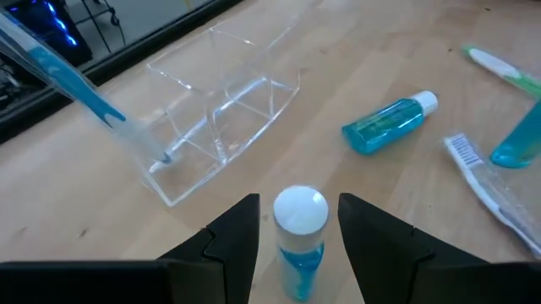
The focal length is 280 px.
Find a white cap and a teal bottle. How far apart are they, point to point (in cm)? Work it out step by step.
White cap: at (425, 97), depth ≈ 24.7 cm
Teal bottle: at (382, 127), depth ≈ 23.0 cm
Difference across the image ≈ 5.5 cm
Depth difference = 24.7 - 23.0 = 1.7 cm
Straight-line distance = sqrt(difference across the image^2 + depth difference^2) = sqrt(5.5^2 + 1.7^2) = 5.8 cm
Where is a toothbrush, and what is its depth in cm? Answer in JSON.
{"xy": [49, 67], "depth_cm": 14.3}
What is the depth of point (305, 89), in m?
0.298
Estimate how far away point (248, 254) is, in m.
0.083
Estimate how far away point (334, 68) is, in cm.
31.9
